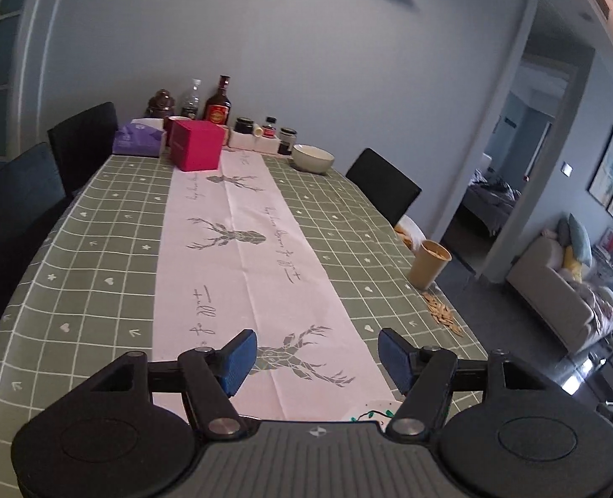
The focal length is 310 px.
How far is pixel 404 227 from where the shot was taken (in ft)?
4.153

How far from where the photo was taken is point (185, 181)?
74.6cm

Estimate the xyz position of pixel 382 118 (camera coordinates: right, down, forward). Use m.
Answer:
(0.330, -0.579, 1.282)

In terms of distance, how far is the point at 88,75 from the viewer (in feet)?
2.709

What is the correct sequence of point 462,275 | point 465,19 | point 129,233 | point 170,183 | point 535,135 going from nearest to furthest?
point 129,233, point 170,183, point 465,19, point 462,275, point 535,135

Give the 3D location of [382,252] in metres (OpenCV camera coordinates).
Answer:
(0.175, 0.008, 0.715)

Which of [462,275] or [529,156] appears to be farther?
[529,156]

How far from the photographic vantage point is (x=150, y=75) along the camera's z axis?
0.916 metres

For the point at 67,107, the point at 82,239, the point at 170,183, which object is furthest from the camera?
the point at 67,107

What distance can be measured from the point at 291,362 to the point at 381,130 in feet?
3.950

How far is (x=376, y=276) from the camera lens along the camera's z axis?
62.6 centimetres

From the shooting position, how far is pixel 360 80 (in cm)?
115.8

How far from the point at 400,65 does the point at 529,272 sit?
2.093 m

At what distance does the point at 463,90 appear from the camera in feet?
4.208

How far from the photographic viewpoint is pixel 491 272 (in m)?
2.433

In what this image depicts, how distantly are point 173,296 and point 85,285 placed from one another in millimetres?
140

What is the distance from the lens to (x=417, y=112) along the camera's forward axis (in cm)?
130.4

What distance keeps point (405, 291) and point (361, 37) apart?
40.92 inches

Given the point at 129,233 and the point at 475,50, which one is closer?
the point at 129,233

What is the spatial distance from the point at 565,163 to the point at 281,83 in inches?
90.07

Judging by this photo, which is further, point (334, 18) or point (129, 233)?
point (334, 18)

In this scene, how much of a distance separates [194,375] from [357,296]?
1.597 feet

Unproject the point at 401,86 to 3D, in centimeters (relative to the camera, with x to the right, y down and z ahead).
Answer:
(41.0, -72.3, 121.3)
